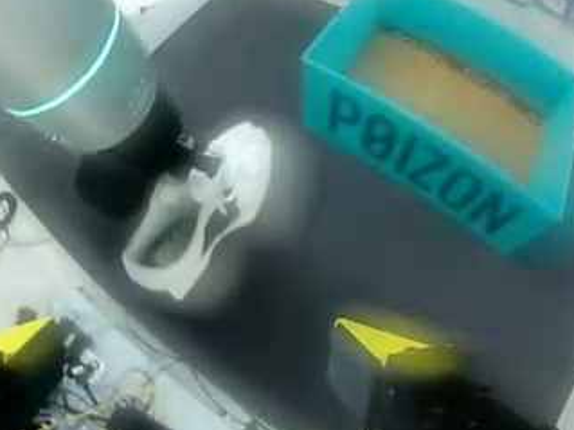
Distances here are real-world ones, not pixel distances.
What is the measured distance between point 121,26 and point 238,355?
43.8cm

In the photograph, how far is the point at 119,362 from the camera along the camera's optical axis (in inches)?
42.74

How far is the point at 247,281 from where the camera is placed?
53.4 centimetres

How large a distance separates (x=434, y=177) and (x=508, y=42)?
0.955ft

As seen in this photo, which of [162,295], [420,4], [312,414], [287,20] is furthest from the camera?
[287,20]

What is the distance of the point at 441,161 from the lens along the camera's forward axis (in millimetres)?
469

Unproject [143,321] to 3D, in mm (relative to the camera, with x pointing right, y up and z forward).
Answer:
(-205, -160, 515)

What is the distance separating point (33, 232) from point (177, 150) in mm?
1426

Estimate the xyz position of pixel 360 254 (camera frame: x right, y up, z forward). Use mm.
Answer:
(108, -57, 544)

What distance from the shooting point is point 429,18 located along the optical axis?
591 millimetres

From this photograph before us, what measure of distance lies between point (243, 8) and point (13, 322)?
1460mm

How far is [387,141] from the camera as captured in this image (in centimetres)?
51.1

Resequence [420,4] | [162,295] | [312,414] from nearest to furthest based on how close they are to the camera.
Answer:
[312,414] < [162,295] < [420,4]

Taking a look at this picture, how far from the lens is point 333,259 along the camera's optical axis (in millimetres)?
541

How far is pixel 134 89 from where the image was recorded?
22.0cm

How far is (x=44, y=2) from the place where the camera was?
12.4 cm

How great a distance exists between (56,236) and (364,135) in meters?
0.526

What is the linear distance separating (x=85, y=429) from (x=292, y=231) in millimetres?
1015

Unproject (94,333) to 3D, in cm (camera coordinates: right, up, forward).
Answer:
(-62.6, -41.5, 111.6)

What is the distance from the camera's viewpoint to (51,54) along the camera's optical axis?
14.9 cm

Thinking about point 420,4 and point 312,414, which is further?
point 420,4

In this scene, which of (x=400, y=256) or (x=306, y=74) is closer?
(x=306, y=74)

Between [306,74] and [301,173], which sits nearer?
[306,74]
